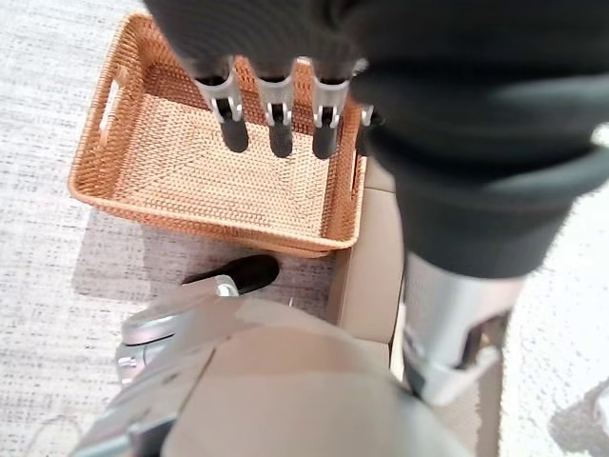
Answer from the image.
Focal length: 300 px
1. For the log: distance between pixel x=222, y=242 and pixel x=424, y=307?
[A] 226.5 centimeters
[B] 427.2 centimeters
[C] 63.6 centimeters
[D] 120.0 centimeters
[C] 63.6 centimeters
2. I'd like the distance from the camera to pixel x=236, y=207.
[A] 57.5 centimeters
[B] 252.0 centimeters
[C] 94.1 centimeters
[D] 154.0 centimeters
[A] 57.5 centimeters
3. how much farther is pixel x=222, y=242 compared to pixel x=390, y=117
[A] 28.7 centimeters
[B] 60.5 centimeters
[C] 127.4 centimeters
[B] 60.5 centimeters
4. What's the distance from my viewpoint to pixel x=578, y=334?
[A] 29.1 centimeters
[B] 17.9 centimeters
[A] 29.1 centimeters
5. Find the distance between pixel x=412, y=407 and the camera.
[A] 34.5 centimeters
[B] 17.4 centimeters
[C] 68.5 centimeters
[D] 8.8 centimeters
[D] 8.8 centimeters
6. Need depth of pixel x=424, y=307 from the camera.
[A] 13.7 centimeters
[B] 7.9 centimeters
[B] 7.9 centimeters
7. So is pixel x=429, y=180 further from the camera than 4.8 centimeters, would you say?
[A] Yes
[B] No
[A] Yes
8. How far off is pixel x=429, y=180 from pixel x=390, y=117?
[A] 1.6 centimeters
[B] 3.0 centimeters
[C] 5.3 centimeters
[A] 1.6 centimeters
